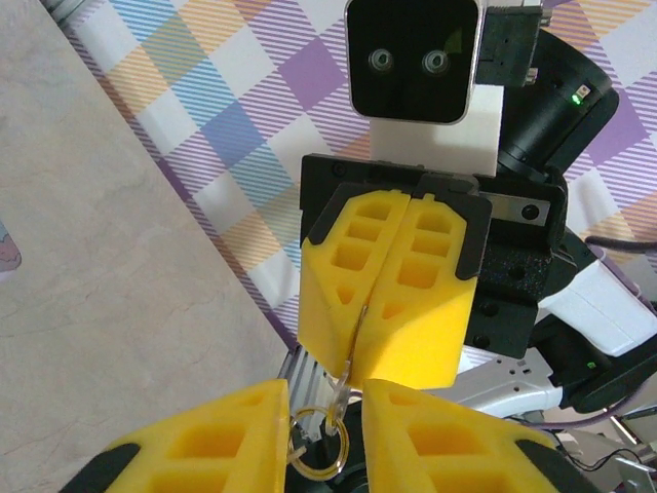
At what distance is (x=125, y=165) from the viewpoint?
59.1 cm

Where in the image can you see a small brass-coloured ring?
[320,455]

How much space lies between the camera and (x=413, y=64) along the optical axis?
13.2 cm

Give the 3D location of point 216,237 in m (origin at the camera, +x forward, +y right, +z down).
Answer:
(0.774, -0.204, -0.019)

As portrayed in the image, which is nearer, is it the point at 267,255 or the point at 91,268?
the point at 91,268

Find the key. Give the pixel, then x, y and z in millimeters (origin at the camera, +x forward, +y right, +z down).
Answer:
(352, 344), at (96, 7, 23)

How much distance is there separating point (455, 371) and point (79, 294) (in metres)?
0.39

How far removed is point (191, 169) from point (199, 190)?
40mm

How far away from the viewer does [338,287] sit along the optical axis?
4.14 inches

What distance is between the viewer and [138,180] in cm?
60.0

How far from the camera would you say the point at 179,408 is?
1.378 feet

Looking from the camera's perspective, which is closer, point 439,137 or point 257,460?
point 257,460

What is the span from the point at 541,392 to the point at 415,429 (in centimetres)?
41.7

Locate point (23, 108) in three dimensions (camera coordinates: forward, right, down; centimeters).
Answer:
(46.5, -35.0, -16.3)

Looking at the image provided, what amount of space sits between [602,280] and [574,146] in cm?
14.9

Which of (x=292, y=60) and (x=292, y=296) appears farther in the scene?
(x=292, y=296)

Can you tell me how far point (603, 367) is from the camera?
1.312 feet

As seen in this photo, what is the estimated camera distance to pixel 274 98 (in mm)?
707

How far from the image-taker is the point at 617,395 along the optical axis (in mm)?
408
